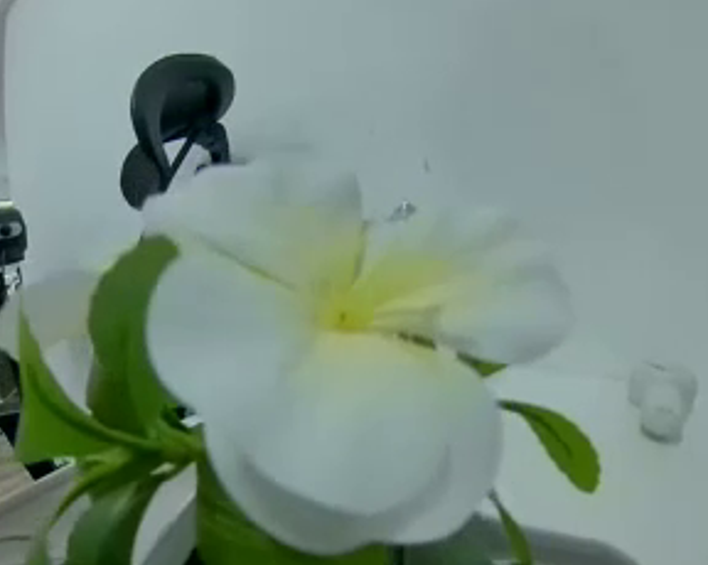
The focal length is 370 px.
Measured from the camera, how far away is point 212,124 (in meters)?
0.513

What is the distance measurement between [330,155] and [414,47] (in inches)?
7.48

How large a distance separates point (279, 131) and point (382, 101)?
0.175 metres

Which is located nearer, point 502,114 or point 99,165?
point 502,114

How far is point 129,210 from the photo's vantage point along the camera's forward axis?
0.800 meters

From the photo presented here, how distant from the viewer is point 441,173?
1.645 ft

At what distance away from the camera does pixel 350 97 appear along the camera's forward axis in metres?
0.545

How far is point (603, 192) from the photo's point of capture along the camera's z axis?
418mm

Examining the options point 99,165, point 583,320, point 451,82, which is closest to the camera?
point 583,320

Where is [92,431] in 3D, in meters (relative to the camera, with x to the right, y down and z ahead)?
(-0.048, 0.026, 0.054)

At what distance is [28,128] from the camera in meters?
1.049

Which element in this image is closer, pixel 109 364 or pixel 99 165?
pixel 109 364

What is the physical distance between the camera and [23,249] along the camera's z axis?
737mm

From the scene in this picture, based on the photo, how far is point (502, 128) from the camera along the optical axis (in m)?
0.463

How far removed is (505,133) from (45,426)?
1.716ft

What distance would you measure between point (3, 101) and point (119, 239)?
1.175m

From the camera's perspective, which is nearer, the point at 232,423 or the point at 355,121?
the point at 232,423

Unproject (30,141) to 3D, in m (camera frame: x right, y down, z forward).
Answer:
(-1.109, -0.582, 1.040)

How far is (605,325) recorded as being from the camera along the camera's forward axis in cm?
42.1

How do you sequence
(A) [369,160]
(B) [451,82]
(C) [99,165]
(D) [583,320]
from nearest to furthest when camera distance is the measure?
(D) [583,320] → (B) [451,82] → (A) [369,160] → (C) [99,165]

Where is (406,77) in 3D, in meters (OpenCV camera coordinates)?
(0.077, -0.280, 0.508)

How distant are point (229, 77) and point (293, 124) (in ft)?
0.494

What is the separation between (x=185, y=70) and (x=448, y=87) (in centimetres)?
32.1
